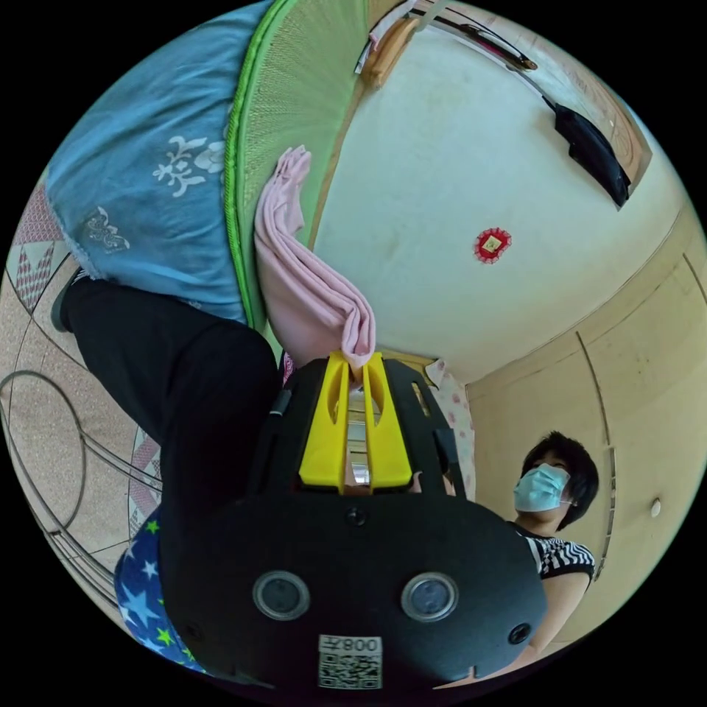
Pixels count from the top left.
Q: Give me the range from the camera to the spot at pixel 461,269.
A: about 1.39 metres
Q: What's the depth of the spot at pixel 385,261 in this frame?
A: about 1.42 metres
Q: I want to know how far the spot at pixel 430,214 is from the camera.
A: about 1.05 metres
